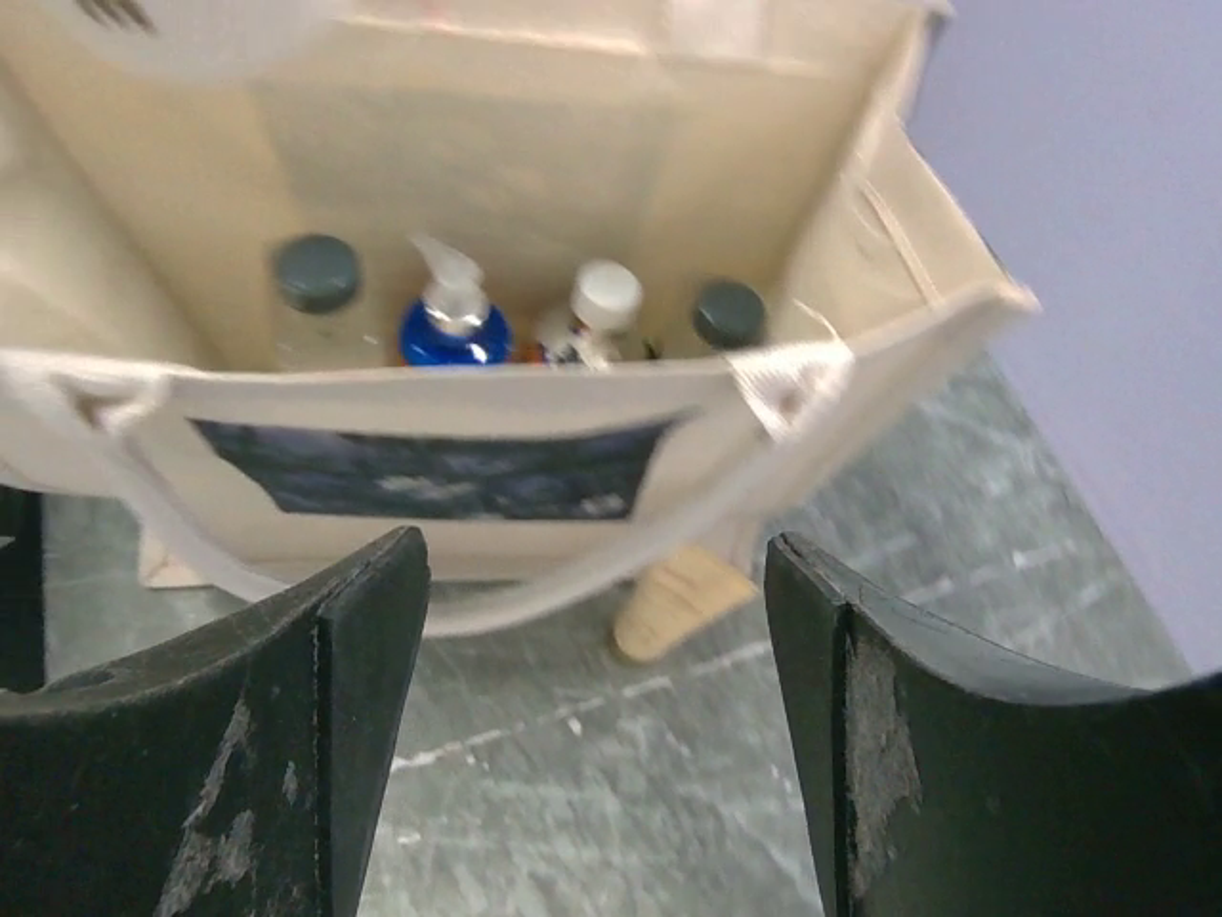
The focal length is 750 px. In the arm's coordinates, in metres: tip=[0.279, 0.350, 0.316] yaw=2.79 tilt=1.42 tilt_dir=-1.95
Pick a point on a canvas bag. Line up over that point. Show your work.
Canvas bag: pixel (680, 144)
Going straight down, the gripper lands at: (492, 761)
Error right in the picture ≈ 0.043 m
Error up in the picture ≈ 0.223 m
Picture right, in the arm's axes = (cos(yaw), sin(yaw)) = (cos(2.79), sin(2.79)) = (-0.939, 0.344)
Picture up, in the arm's axes = (-sin(yaw), cos(yaw)) = (-0.344, -0.939)
Move = error right × picture right + error up × picture up = 0.043 × (-0.939, 0.344) + 0.223 × (-0.344, -0.939) = (-0.117, -0.195) m
Target = tip + move = (0.279, 0.350) + (-0.117, -0.195) = (0.162, 0.155) m
Length of the move = √((-0.117)² + (-0.195)²) = 0.227 m
Already lined up (within 0.02 m)? 0.227 ≥ 0.02, so no
